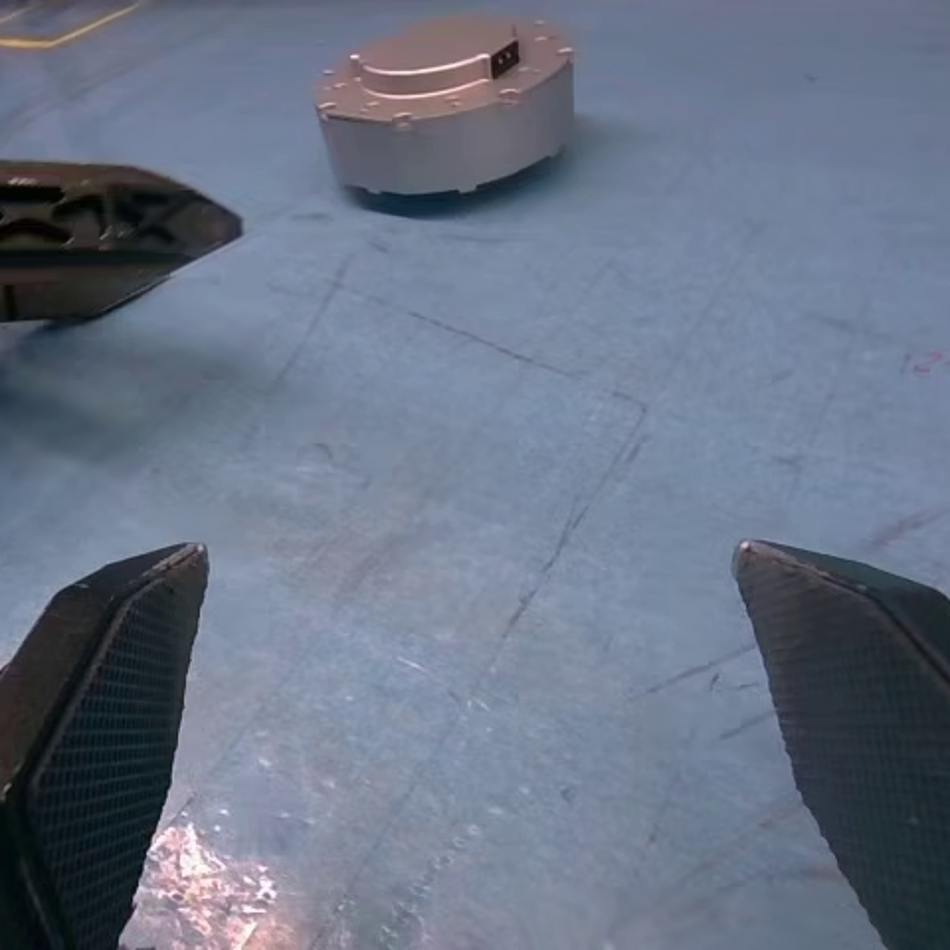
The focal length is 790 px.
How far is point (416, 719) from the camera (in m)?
0.144
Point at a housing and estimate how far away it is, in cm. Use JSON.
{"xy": [450, 103], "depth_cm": 26.0}
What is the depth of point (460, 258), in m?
0.263
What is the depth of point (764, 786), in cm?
12.5
